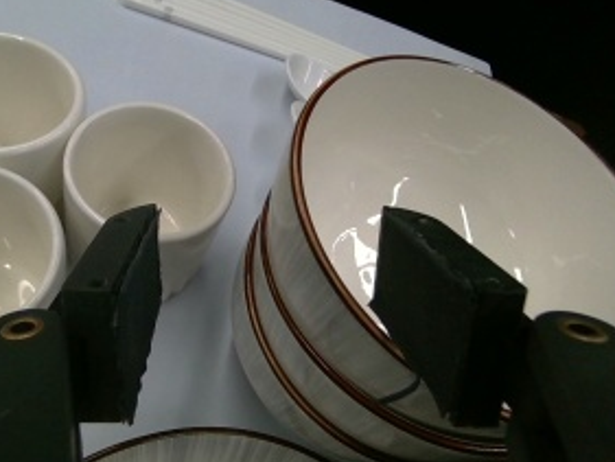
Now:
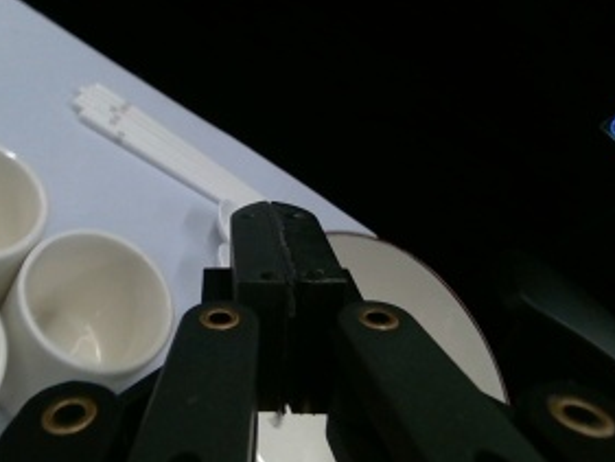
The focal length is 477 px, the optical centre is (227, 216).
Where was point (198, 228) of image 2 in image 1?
[270, 92]
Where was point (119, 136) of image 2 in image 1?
[167, 13]
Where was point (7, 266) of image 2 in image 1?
[54, 151]
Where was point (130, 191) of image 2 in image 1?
[189, 67]
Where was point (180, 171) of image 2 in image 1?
[240, 35]
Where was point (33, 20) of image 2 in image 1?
out of view
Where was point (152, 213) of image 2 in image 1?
[216, 86]
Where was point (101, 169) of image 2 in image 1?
[155, 51]
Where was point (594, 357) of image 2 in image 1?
out of view
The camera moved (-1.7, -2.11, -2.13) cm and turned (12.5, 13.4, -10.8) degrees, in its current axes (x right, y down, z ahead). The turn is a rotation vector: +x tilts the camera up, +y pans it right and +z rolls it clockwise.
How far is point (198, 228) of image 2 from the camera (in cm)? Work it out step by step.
Match in image 1: (270, 92)
Lens distortion: small
Without the rotation = (270, 92) rotated by (-12.5, -13.4, 10.8) degrees = (171, 198)
Parallax in y = 198 − 228 = -30 px
Pixels from centre = 198 − 216 = -18 px
Depth = (focal length × move down − pixels from centre × move ahead) / parallax = (477 × (-2.11) − (-18) × (-2.13)) / (-30) = (-1006.47 − 38.34) / (-30) = -1044.81 / (-30) = 34.8 cm
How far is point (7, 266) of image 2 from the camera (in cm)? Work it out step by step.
Match in image 1: (54, 151)
Lens distortion: small
Without the rotation = (54, 151) rotated by (-12.5, -13.4, 10.8) degrees = (-75, 208)
Parallax in x = -75 − 7 = -82 px
Pixels from centre = -75 − 227 = -302 px
Depth = (focal length × move right − pixels from centre × move ahead) / parallax = (477 × (-1.7) − (-302) × (-2.13)) / (-82) = (-810.9 − 643.26) / (-82) = -1454.16 / (-82) = 17.7 cm
